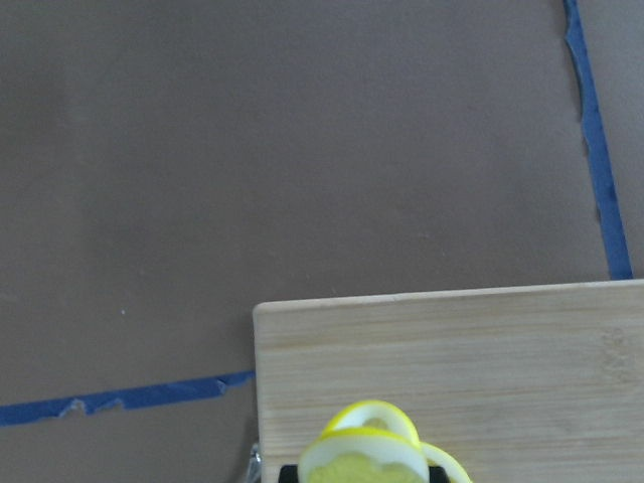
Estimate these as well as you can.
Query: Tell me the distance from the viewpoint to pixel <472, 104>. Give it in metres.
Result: The depth is 0.232 metres.
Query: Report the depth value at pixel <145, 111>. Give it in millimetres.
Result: Estimated at 241 millimetres.
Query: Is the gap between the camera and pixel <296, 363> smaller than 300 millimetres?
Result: Yes.
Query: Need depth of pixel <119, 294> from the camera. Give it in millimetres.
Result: 234 millimetres.
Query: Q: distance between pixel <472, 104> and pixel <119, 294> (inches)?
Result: Estimated: 7.9 inches.
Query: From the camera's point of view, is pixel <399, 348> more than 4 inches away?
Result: Yes.
